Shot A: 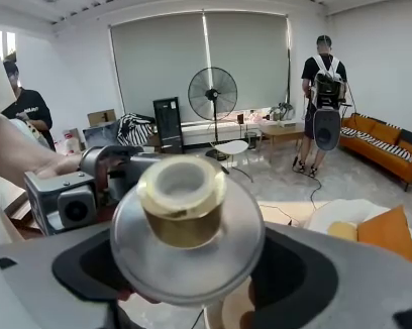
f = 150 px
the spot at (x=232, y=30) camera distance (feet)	7.5
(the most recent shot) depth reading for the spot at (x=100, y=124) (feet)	7.4
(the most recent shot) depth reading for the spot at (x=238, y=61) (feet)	8.6
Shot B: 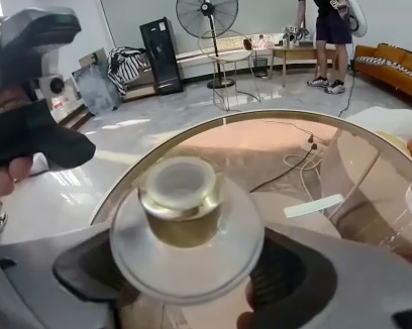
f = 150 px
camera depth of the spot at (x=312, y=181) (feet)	2.4
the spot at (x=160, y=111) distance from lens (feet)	5.7
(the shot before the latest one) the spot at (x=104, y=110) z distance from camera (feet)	8.2
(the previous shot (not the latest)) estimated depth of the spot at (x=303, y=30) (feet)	7.2
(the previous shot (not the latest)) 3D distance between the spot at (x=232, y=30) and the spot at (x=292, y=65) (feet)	4.8
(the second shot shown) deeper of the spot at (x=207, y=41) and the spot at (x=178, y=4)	spot at (x=207, y=41)
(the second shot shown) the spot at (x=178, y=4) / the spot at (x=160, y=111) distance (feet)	4.9
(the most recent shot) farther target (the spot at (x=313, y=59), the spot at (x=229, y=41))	spot at (x=229, y=41)
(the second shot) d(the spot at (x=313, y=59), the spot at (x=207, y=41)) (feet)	5.8
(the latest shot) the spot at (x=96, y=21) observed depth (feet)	5.1
